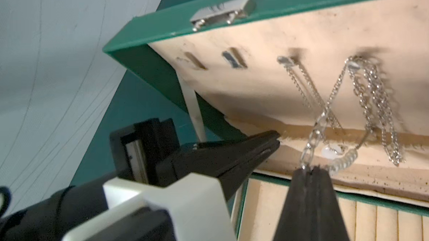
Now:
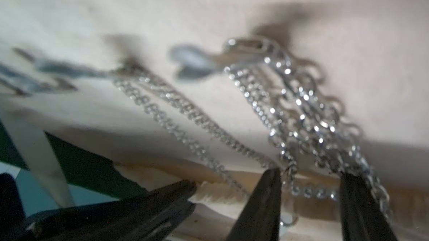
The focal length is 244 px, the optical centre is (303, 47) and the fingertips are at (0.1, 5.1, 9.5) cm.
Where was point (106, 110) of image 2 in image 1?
[248, 81]
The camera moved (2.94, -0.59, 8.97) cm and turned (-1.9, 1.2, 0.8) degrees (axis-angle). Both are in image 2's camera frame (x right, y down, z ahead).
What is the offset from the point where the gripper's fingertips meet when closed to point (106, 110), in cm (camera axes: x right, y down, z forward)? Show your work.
In image 1: (248, 81)
Lens distortion: small
With the camera's turn undone = (248, 81) rotated by (1.9, -1.2, -0.8) degrees = (243, 74)
Parallax in x = 243 - 106 = 137 px
Pixels from centre = 243 - 303 = -60 px
Depth = (focal length · move right - pixels from centre · move ahead) / parallax = (244 · 2.94 - (-60) · 8.97) / 137 = (717.36 - (-538.2)) / 137 = 1255.56 / 137 = 9.2 cm
Right of the camera = (x - centre x) · depth / focal length = (106 - 303) · 9.2 / 244 = -7.4 cm
Down from the camera = (y - centre y) · depth / focal length = (110 - 47) · 9.2 / 244 = 2.4 cm
Offset = (right, down, depth) - fingertips = (-7.4, 2.4, 9.2) - (0.1, 5.1, 9.5) = (-7.5, -2.7, -0.3) cm
If I closed now, would that point be between the fingertips? no
